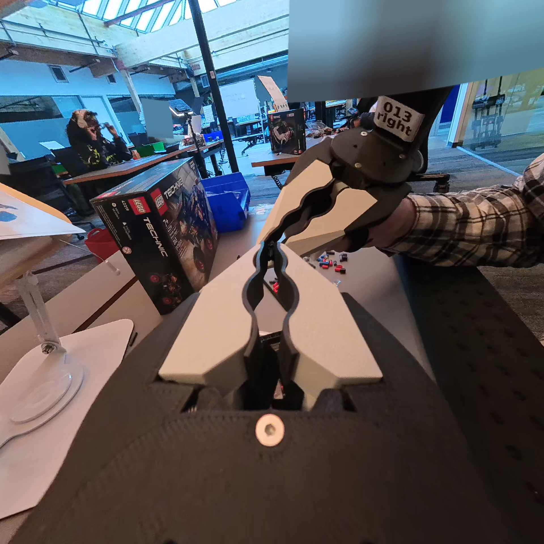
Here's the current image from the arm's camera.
The depth of the black printed cardboard set box at (165, 235) is 0.31 m.
The depth of the spot at (318, 161) is 0.20 m.
The depth of the spot at (52, 164) is 3.10 m.
The depth of the spot at (246, 3) is 4.69 m.
The depth of the spot at (385, 263) is 0.39 m.
The depth of the spot at (46, 19) is 4.34 m.
